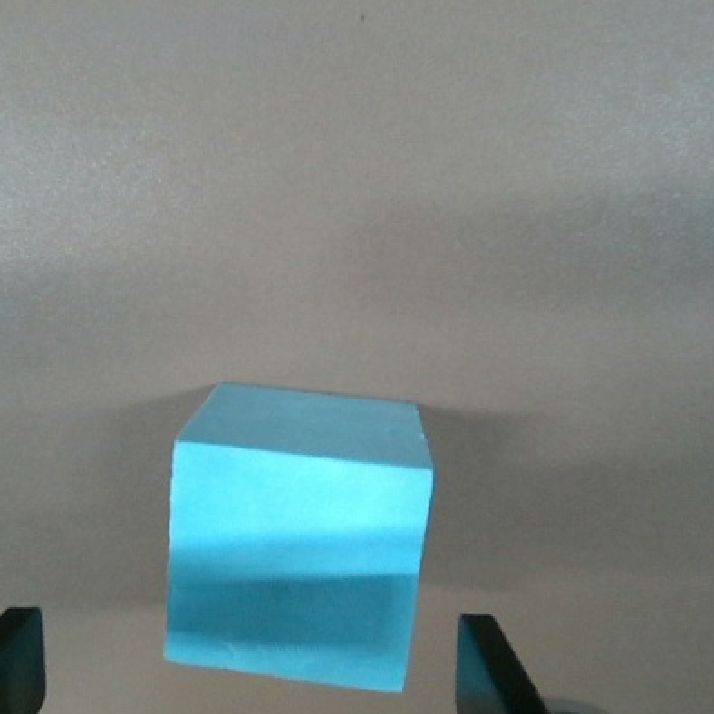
### Give the end-effector-frame move to the light blue block @ (299,497), all three parts.
Move 0.011 meters to the right, 0.036 meters up and 0.002 meters forward.

